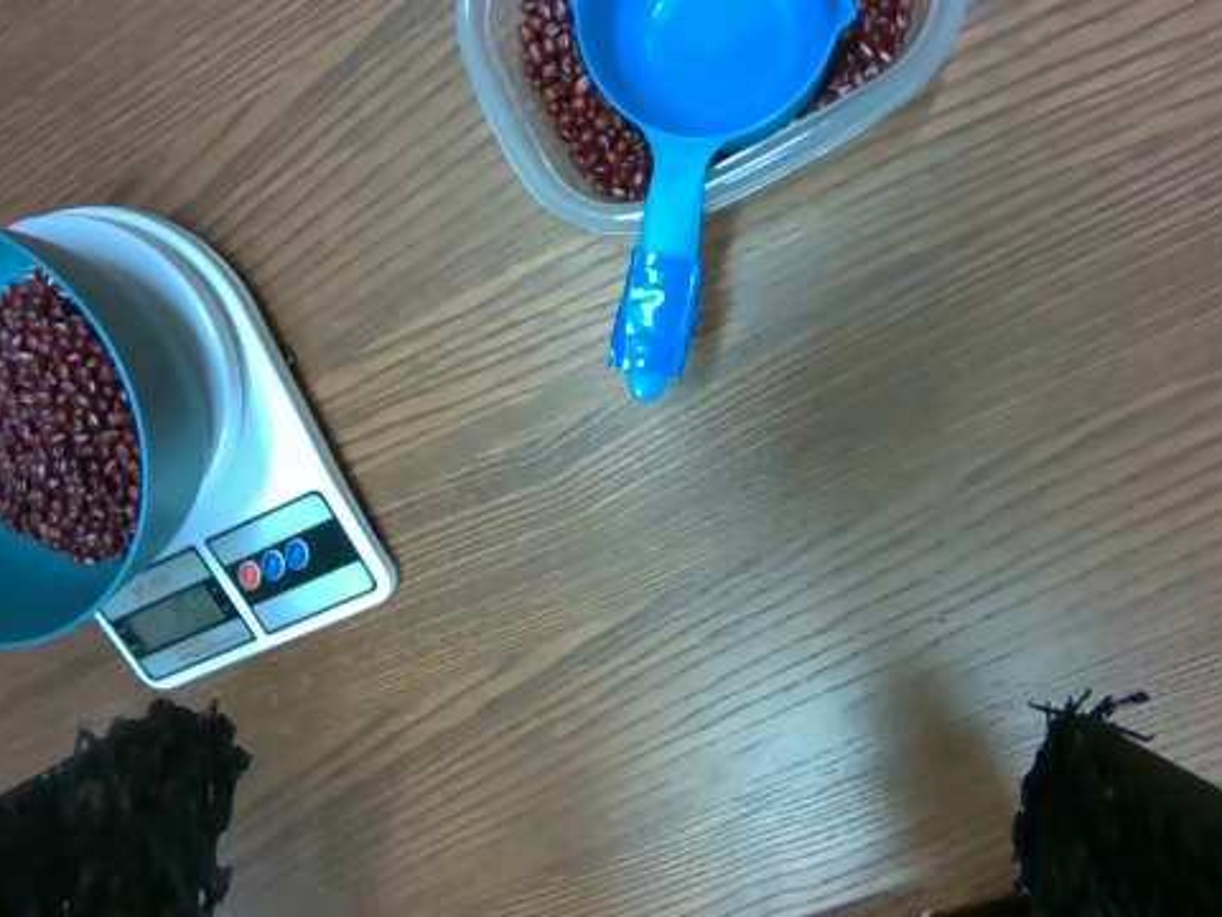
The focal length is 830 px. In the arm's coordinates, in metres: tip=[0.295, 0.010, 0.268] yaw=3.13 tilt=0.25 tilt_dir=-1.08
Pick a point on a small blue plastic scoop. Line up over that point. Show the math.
Small blue plastic scoop: at (703, 64)
Going straight down, the gripper lands at: (716, 401)
Error right in the picture ≈ -0.006 m
Error up in the picture ≈ 0.129 m
Picture right, in the arm's axes = (cos(yaw), sin(yaw)) = (cos(3.13), sin(3.13)) = (-1.000, 0.012)
Picture up, in the arm's axes = (-sin(yaw), cos(yaw)) = (-0.012, -1.000)
Move = error right · picture right + error up · picture up = -0.006 · (-1.000, 0.012) + 0.129 · (-0.012, -1.000) = (0.004, -0.129) m
Target = tip + move = (0.295, 0.010) + (0.004, -0.129) = (0.299, -0.119) m
Length of the move = √(0.004² + (-0.129)²) = 0.129 m
Lined up already (within 0.02 m)? 0.129 ≥ 0.02, so no
